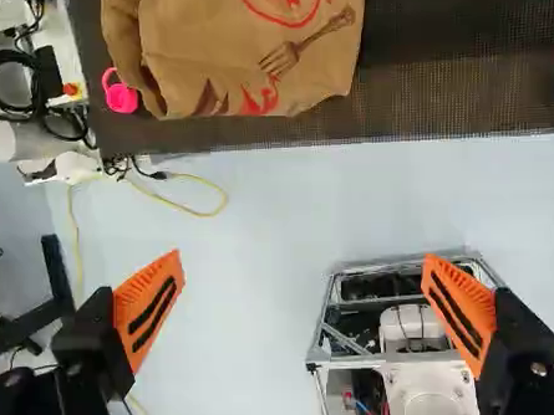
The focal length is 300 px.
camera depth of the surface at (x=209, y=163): 135.4 centimetres.
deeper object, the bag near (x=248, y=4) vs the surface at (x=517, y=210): The surface at (x=517, y=210).
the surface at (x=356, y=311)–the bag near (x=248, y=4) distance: 85.1 centimetres.
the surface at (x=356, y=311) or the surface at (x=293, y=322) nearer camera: The surface at (x=356, y=311).
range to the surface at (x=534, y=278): 104.9 centimetres.
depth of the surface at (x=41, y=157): 85.0 centimetres.
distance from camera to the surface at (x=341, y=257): 127.2 centimetres.
